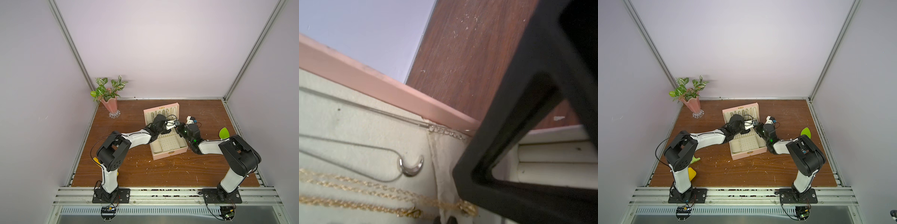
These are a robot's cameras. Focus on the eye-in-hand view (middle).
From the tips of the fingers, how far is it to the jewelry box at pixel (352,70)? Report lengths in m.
0.090 m
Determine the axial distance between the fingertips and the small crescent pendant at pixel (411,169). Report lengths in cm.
1.3 cm
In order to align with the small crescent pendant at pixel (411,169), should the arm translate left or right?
left
